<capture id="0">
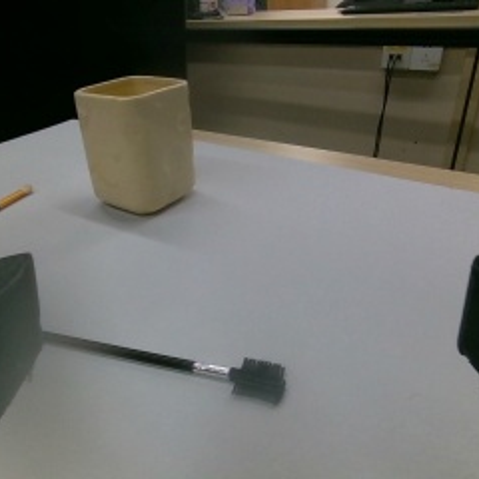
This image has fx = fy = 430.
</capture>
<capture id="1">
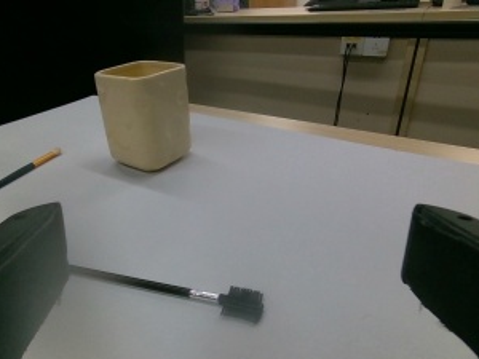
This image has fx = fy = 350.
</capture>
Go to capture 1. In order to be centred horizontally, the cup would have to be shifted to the right.
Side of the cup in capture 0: left.
